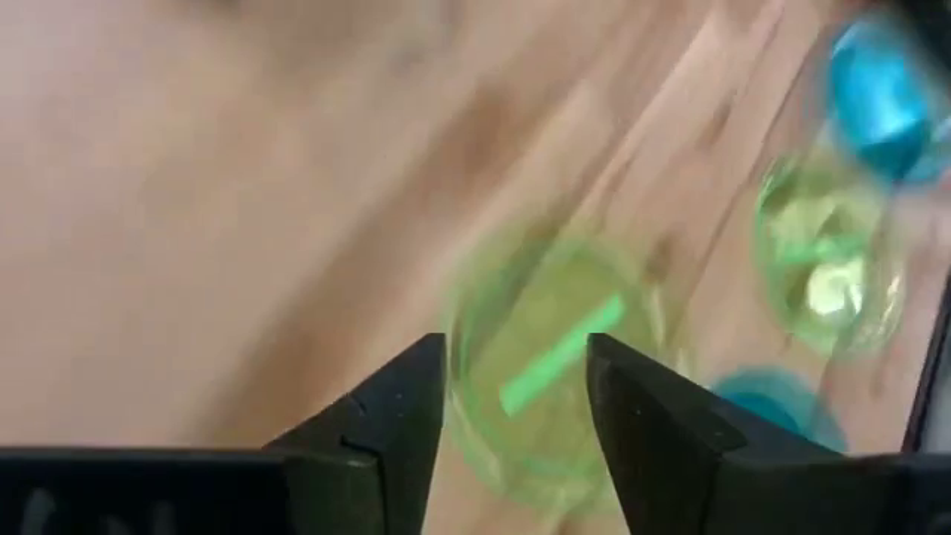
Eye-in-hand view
Aiming the tool tip at the green plate at (557, 364) without moving forward requires 0.033 m to the right and 0.082 m down.
Along the gripper's pointing direction, the green plate at (557, 364) lies ahead of the fingertips by 0.133 m.
